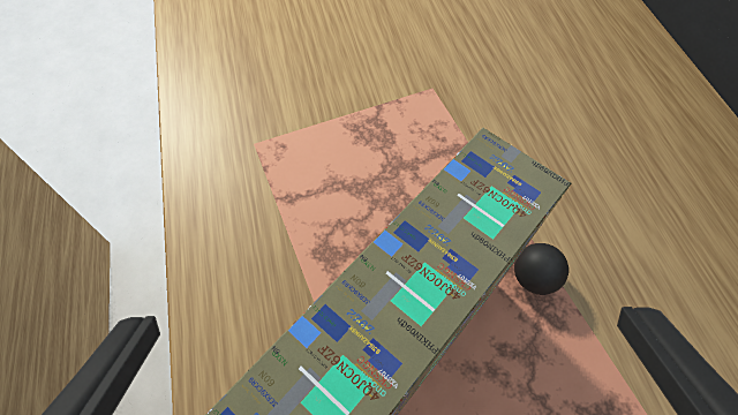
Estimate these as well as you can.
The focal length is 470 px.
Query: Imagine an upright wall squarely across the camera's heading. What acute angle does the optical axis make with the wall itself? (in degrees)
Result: 30
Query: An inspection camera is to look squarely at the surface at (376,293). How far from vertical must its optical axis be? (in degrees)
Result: 0
